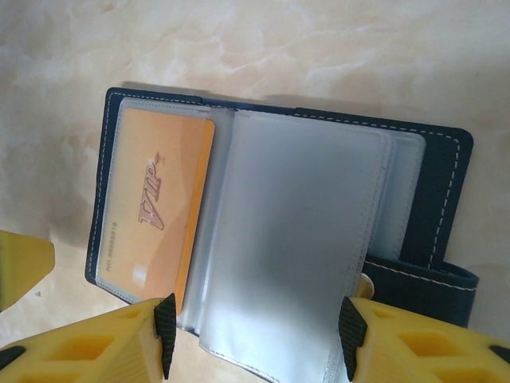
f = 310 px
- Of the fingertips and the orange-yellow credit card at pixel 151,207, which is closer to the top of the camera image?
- The orange-yellow credit card at pixel 151,207.
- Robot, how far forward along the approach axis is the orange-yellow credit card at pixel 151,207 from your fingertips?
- Roughly 2.2in.
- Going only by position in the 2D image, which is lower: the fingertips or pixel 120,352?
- Pixel 120,352.
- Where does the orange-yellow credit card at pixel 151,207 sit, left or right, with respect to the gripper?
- Left.
